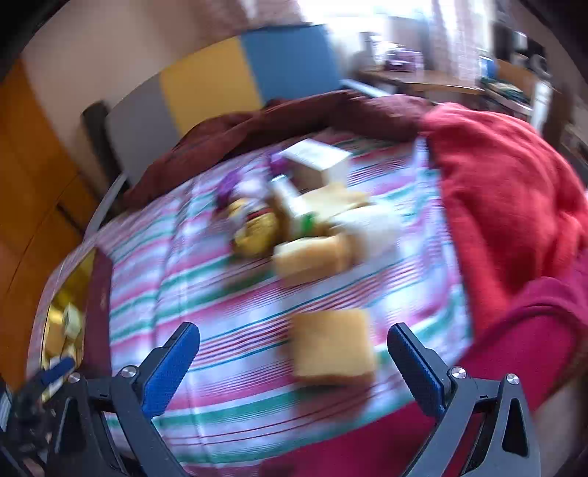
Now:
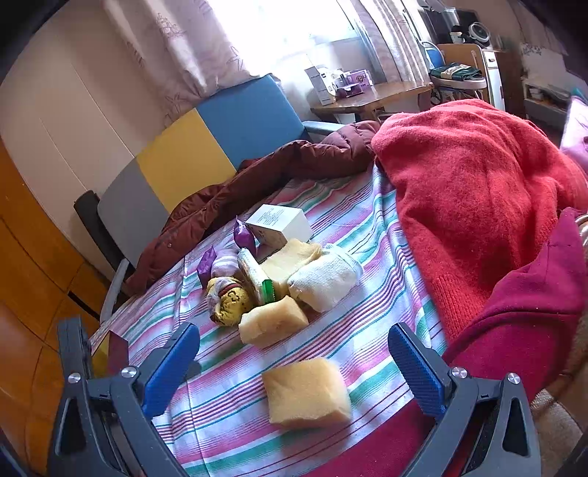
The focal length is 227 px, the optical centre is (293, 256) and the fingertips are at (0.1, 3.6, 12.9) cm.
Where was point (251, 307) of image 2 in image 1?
[283, 239]
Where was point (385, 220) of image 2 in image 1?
[426, 193]
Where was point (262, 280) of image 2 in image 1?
[304, 212]
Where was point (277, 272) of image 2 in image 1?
[319, 208]
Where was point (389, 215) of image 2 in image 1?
[431, 190]
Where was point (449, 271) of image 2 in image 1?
[483, 259]
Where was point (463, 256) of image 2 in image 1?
[495, 251]
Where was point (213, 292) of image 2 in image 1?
[236, 216]
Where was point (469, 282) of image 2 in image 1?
[498, 275]
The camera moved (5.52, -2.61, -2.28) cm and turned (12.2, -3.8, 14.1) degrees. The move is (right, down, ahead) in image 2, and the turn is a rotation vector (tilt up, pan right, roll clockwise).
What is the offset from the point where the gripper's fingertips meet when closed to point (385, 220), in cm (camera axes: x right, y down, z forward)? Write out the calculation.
Same point in image 1: (426, 193)
Lens distortion: too large to triangulate
Depth ≈ 29.3 cm
Right of the camera ≈ 12.8 cm
Down from the camera ≈ -5.0 cm
Offset = (right, down, depth) − fingertips = (12.8, -5.0, 29.3) − (0.1, 3.6, 12.9) = (12.7, -8.6, 16.4) cm
Would closing now pinch that exact spot? no
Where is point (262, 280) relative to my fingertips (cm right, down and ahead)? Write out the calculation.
Same point in image 1: (304, 212)
Lens distortion: small
Corrected for the turn = (304, 212) rotated by (-12.2, 3.8, -14.1) degrees = (314, 257)
Parallax in x = 314 − 262 = 52 px
Pixels from centre = 314 − 293 = 21 px
Depth = (focal length × move right − pixels from centre × move ahead) ÷ parallax = (227 × 5.52 − 21 × (-2.28)) ÷ 52 = (1253.04 − (-47.88)) ÷ 52 = 1300.92 ÷ 52 = 25.0 cm
Right of the camera = (x − centre x) × depth ÷ focal length = (262 − 293) × 25.0 ÷ 227 = -3.4 cm
Down from the camera = (y − centre y) × depth ÷ focal length = (280 − 256) × 25.0 ÷ 227 = 2.6 cm
Offset = (right, down, depth) − fingertips = (-3.4, 2.6, 25.0) − (0.1, 3.6, 12.9) = (-3.5, -1.0, 12.1) cm
Would closing now pinch that exact spot? no
